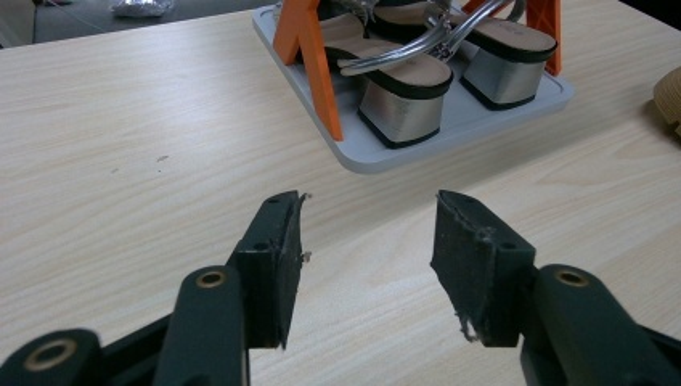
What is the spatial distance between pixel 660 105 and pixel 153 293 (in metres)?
0.427

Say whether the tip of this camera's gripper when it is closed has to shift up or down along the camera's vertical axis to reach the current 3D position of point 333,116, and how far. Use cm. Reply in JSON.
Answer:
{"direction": "up", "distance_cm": 6.4}

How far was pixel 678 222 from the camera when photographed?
24.8 cm

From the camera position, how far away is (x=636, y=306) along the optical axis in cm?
20.8

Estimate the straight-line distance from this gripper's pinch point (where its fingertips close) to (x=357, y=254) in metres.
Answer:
0.110

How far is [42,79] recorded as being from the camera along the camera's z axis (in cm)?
31.0

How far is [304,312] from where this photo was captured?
19.5 centimetres

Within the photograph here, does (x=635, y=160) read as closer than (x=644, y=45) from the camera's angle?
Yes

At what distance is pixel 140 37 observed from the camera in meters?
0.359

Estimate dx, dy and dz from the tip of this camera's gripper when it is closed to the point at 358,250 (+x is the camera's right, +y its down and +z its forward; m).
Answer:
(0.003, 0.028, 0.108)

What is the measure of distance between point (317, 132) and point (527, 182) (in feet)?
0.551

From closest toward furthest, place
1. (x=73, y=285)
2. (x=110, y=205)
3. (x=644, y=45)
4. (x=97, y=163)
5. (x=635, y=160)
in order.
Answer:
1. (x=73, y=285)
2. (x=110, y=205)
3. (x=97, y=163)
4. (x=635, y=160)
5. (x=644, y=45)

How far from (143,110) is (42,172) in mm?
85

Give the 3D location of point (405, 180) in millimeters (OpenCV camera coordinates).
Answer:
(49, -9, 259)

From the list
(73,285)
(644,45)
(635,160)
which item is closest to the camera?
(73,285)

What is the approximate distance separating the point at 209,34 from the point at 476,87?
27.6 cm

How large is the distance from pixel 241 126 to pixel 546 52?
243 mm

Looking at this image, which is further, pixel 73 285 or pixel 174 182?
pixel 174 182

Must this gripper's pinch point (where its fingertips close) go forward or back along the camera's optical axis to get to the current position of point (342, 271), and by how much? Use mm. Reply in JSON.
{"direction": "forward", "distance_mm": 98}

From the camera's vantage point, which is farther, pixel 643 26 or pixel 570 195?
pixel 643 26

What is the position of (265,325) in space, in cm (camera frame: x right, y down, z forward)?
(-1.6, 2.8, 7.5)

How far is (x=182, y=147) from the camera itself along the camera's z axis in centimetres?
26.8

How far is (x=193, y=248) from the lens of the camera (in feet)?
0.706

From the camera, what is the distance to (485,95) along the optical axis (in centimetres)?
29.4

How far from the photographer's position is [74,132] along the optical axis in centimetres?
27.2

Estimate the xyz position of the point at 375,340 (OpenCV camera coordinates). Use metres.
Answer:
(0.019, 0.079, 0.188)
